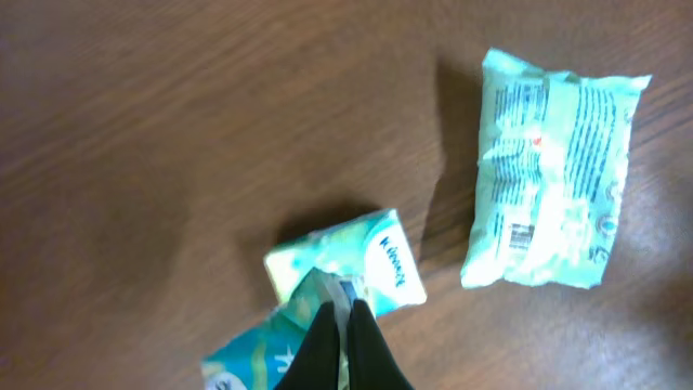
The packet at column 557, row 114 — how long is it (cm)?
around 11.7 centimetres

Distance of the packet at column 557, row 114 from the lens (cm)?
Around 18.1 centimetres.

